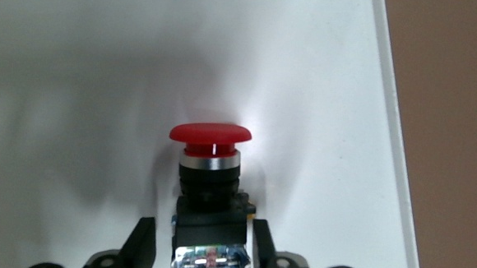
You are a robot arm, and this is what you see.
[request] Give me the in-plane correction for aiming the gripper at the red button seen at <210, 169>. Round it.
[reply] right: 0 centimetres / up: 4 centimetres
